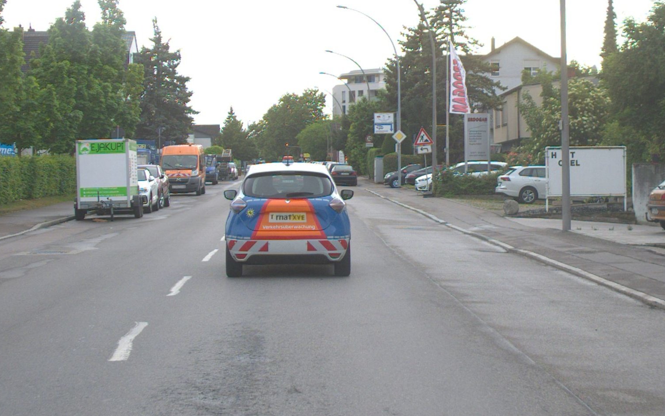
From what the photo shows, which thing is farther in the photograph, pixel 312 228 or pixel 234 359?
pixel 312 228

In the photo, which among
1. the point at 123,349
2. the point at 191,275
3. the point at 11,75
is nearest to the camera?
the point at 123,349

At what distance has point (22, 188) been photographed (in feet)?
163

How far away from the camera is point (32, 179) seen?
51763 millimetres

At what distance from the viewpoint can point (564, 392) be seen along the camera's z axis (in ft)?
33.9

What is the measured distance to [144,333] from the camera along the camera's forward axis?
1394cm

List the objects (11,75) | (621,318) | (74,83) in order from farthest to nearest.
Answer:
(74,83), (11,75), (621,318)

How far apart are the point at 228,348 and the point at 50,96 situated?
43555 mm

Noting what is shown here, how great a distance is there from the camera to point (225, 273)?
21.3 meters

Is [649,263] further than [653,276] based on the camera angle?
Yes

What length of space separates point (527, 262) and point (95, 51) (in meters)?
46.1

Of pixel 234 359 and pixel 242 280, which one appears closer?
pixel 234 359

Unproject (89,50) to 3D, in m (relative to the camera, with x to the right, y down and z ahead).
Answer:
(-10.83, -6.99, 67.09)

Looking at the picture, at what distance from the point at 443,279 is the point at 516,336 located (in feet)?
21.2

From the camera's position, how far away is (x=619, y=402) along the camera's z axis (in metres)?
9.82

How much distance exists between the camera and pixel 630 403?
9844 millimetres

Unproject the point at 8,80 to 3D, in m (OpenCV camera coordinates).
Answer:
(-10.06, -3.94, 46.60)

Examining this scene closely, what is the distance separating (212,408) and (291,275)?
10.9m

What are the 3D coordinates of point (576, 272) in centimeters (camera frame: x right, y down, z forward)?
(357, 93, 2208)

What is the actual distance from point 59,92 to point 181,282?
1407 inches

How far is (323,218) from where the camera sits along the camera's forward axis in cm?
1962

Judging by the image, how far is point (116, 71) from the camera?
7585cm

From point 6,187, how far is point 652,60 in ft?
66.2
